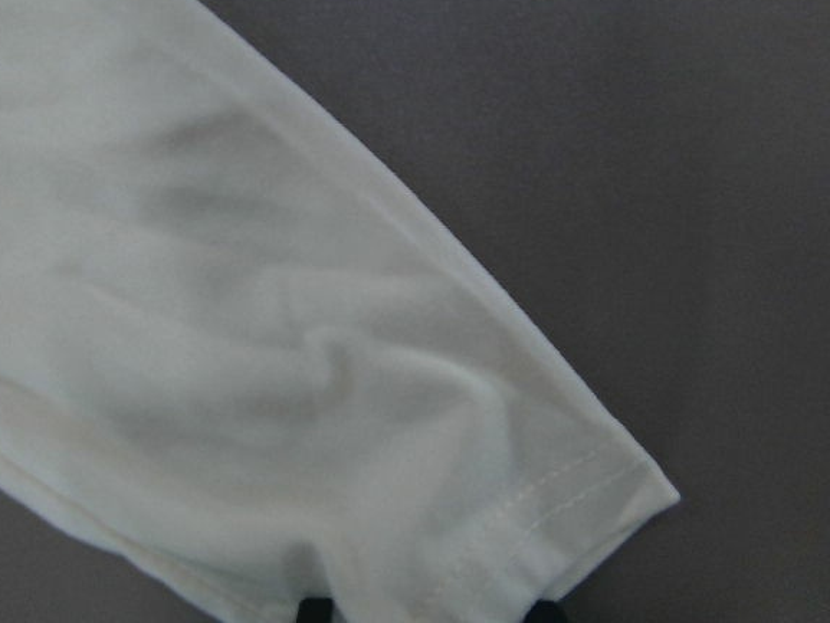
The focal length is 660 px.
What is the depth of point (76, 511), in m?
0.153
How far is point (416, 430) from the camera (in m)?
0.148
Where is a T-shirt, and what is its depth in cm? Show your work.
Position in the image: (199, 334)
Opposite edges: (36, 513), (357, 142)
Size in the image = √((357 - 36)² + (513 - 142)²) = 491 px
Real size ≈ 11.3 cm
Distance from the camera = focal length · real size / size in the image = 660 · 11.3 / 491 = 15.2 cm
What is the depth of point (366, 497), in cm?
14.8
